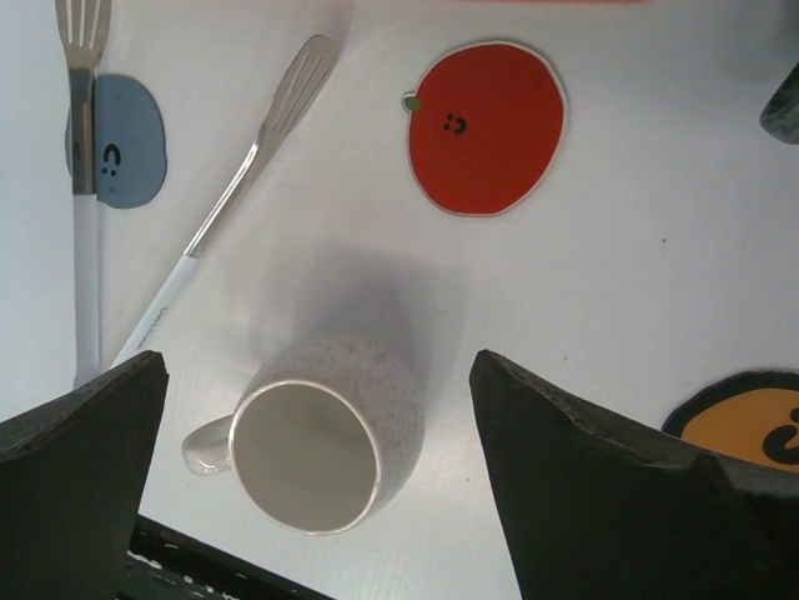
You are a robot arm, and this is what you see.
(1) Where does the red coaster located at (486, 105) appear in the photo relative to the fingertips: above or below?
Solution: above
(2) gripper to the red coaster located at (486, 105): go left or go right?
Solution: right
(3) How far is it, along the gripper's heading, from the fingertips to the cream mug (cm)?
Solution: 5.6
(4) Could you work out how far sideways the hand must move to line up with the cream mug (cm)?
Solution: left: 0.2
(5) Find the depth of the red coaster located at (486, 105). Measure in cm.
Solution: 27.8
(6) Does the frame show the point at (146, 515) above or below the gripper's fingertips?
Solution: below
